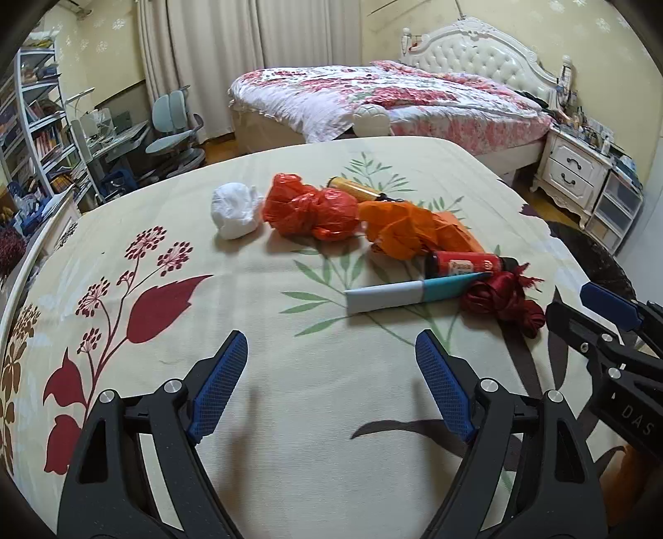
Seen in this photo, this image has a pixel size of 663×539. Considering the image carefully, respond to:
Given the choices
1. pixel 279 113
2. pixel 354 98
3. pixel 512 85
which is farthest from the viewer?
pixel 512 85

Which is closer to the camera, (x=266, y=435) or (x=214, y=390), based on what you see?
(x=214, y=390)

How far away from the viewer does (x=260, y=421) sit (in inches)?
4.30

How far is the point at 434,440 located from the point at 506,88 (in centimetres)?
206.2

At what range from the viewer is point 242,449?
9.8 centimetres

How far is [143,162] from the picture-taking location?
74.74 inches

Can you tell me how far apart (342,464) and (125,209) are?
1.351 ft

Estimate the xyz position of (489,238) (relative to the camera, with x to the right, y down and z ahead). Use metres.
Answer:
(0.137, -0.026, 0.193)

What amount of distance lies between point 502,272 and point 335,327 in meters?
0.111

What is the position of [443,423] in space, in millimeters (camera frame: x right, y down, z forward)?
(56, 78, 102)

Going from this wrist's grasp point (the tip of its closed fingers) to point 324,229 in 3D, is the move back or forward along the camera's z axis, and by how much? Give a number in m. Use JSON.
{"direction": "forward", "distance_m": 0.051}

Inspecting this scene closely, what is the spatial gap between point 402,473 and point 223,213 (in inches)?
8.14

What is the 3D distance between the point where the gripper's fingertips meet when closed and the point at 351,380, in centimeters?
2.7

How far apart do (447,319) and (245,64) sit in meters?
2.911

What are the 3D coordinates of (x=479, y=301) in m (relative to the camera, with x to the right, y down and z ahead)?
(0.088, 0.020, 0.134)

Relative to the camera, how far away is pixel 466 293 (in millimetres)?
139

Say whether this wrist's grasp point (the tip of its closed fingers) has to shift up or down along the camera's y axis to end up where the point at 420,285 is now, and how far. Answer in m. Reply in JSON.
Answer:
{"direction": "up", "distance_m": 0.025}

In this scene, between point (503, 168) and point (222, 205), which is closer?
point (222, 205)

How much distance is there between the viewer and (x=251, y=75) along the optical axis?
1.390m

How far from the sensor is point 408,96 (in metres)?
0.638

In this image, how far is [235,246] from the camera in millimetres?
199

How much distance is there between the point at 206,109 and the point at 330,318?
9.286 feet

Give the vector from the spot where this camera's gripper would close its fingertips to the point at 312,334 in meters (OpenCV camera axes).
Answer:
(-0.011, 0.004, 0.013)

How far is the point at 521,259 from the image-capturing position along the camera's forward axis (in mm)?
175

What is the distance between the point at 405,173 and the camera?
0.890 ft

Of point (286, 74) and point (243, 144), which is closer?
point (286, 74)

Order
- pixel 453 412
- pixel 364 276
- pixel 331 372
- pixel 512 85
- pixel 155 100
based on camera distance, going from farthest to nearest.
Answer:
pixel 155 100 → pixel 512 85 → pixel 364 276 → pixel 331 372 → pixel 453 412
